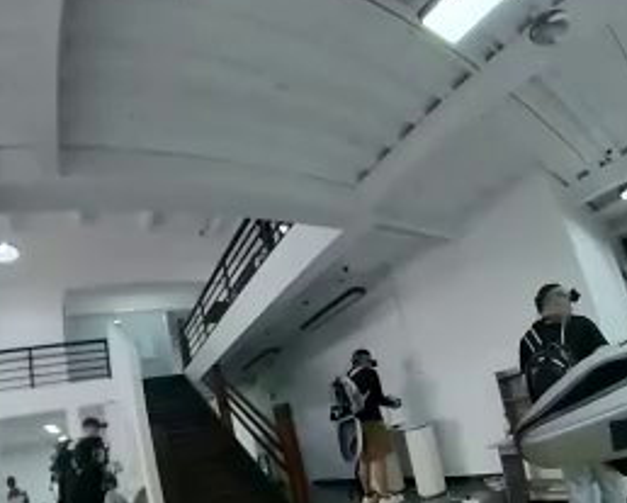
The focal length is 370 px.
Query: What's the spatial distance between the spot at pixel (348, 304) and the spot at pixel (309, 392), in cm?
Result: 182.6
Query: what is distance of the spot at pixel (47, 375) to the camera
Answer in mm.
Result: 5777
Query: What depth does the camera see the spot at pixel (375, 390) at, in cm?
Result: 357.9
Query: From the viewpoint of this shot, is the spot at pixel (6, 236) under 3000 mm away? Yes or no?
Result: no
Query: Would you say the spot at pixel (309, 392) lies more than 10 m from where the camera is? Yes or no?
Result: no
